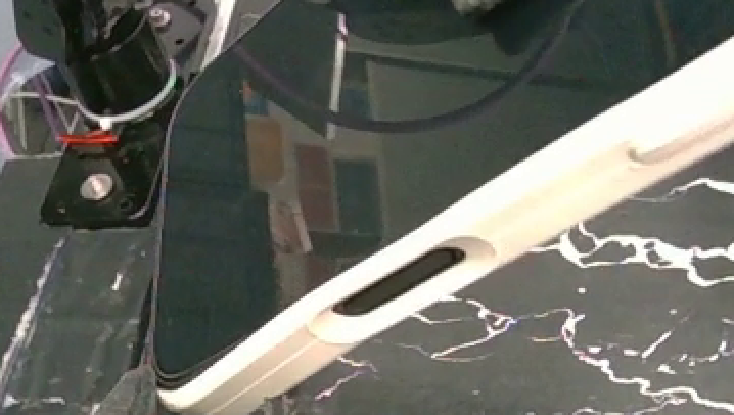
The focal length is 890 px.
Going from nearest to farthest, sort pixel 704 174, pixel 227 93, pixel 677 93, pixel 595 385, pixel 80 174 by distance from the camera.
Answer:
pixel 677 93
pixel 227 93
pixel 595 385
pixel 704 174
pixel 80 174

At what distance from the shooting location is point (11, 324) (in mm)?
454

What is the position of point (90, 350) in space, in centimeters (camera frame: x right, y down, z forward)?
(-14.1, 7.3, 43.6)

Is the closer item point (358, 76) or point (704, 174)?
point (358, 76)

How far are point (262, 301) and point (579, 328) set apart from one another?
304 millimetres

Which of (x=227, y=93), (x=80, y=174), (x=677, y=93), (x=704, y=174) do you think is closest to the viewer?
(x=677, y=93)

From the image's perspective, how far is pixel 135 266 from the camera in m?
0.47

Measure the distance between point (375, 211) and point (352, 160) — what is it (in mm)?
11

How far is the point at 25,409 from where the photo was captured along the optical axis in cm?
41.8

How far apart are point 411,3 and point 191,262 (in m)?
0.05

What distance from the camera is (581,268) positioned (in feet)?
1.39

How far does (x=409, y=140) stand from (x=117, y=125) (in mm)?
443

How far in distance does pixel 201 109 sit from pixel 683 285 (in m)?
0.30

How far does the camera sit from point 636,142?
0.305 feet

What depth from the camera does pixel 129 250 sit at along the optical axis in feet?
1.57

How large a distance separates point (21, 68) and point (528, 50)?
1.849 feet

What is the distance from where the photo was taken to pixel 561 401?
38.1 centimetres

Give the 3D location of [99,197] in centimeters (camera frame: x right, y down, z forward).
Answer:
(-15.5, -0.6, 49.9)

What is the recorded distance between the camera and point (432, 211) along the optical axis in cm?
10.6

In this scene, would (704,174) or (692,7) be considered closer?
(692,7)

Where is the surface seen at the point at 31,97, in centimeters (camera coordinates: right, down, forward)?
(-22.5, -7.4, 57.8)

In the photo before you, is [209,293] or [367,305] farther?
[209,293]

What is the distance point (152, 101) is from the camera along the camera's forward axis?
1.731 ft
